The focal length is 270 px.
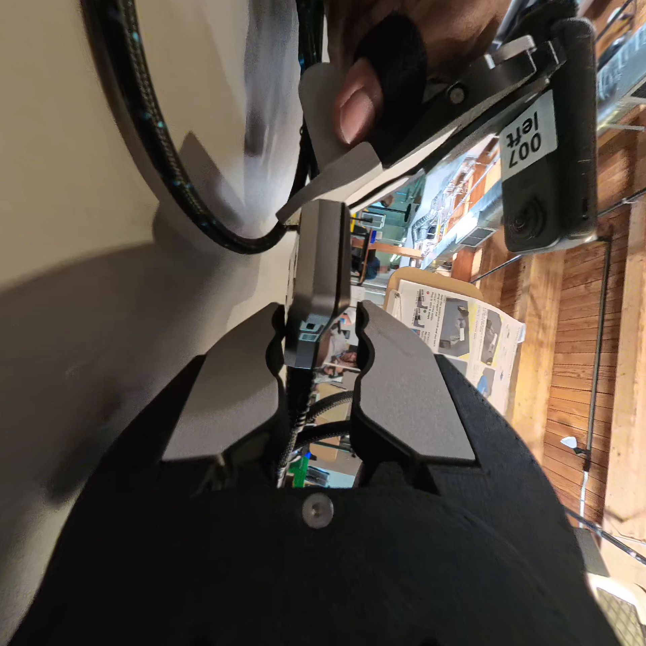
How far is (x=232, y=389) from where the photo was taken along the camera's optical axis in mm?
80

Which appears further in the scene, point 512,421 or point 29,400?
point 512,421

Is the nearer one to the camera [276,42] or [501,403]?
[276,42]

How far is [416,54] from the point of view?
11.0cm

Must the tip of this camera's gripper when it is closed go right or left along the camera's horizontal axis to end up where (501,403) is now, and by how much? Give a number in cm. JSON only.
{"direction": "right", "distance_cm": 45.5}

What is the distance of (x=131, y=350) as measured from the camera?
0.275 feet

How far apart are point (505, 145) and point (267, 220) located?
0.159 metres

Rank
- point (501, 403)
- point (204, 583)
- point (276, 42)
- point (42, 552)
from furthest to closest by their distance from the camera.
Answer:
point (501, 403)
point (276, 42)
point (42, 552)
point (204, 583)

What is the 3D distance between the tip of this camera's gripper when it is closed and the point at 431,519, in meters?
0.107

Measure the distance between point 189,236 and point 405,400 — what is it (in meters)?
0.094

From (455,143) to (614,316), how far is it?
11.581ft

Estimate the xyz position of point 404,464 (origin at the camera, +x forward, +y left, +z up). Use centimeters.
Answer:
(6.4, -1.9, -3.3)

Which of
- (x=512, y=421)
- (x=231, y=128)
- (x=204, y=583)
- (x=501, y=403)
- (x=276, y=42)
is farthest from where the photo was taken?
(x=512, y=421)

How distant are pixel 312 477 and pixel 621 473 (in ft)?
9.766

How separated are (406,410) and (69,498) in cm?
9.4

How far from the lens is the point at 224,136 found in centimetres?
11.0

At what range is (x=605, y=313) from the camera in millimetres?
2585

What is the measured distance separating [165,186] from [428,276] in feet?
1.932

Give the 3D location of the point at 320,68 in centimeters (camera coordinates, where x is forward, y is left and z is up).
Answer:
(12.4, 0.1, 11.6)

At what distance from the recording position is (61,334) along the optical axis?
0.202 feet

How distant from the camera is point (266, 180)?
0.163 m

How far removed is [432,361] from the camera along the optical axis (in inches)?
3.55

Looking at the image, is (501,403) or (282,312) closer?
(282,312)

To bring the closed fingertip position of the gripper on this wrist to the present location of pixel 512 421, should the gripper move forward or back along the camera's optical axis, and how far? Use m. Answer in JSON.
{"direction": "forward", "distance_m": 2.988}

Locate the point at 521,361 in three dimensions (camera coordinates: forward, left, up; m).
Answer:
(3.207, -2.351, -0.452)

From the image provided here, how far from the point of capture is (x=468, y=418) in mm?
71

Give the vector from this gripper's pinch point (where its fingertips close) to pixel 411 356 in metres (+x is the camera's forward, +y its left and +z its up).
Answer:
(-0.052, -0.031, -0.020)
